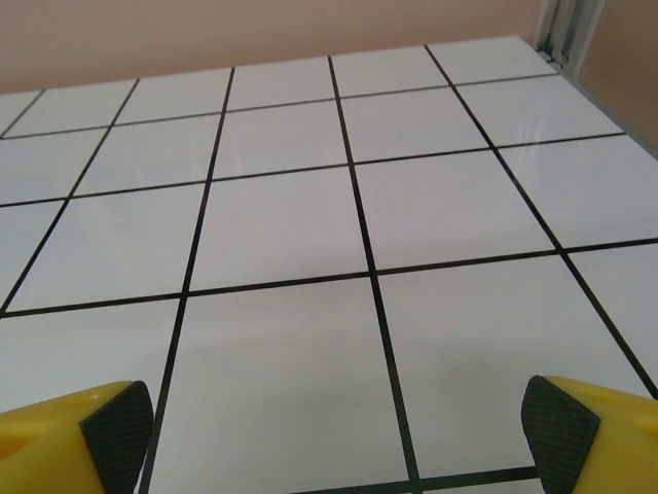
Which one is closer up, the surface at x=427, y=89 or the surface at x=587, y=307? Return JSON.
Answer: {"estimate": "surface at x=587, y=307"}
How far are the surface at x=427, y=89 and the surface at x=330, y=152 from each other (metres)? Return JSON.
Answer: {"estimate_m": 0.125}
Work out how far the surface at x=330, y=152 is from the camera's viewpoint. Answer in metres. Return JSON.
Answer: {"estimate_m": 0.296}
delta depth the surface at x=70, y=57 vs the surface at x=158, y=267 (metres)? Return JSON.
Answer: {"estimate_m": 0.184}
